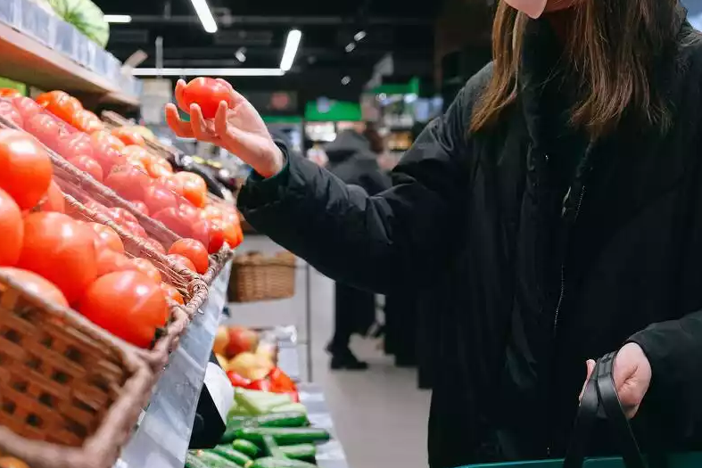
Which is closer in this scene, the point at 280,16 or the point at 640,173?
the point at 640,173

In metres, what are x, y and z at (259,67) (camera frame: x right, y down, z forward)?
(-2.67, -4.84, 27.02)

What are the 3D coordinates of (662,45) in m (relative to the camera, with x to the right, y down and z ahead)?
(0.50, -0.31, 1.53)

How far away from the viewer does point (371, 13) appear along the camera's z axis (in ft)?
60.9

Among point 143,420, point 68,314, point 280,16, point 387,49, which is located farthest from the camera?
point 387,49

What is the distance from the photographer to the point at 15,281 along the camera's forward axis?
0.73 m

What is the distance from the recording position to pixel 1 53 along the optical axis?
233cm

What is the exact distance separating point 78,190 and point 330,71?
1105 inches

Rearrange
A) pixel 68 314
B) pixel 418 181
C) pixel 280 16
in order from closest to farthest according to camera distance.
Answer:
1. pixel 68 314
2. pixel 418 181
3. pixel 280 16

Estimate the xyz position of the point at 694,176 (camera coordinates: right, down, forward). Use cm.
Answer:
(54, -9, 150)

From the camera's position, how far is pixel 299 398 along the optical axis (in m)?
4.08

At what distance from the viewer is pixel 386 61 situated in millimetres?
24812

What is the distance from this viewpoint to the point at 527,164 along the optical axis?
1.58 m

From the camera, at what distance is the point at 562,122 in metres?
1.59

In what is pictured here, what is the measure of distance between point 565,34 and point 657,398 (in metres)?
0.66

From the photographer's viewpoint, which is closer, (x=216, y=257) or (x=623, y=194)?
(x=623, y=194)

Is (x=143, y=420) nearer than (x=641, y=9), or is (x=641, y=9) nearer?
(x=143, y=420)

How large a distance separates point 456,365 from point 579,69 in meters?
0.55

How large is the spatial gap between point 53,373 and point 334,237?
0.95m

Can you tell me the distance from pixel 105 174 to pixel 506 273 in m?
0.83

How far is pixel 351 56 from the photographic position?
2613 centimetres

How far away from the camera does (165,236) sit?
169cm

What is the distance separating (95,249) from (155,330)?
11 centimetres
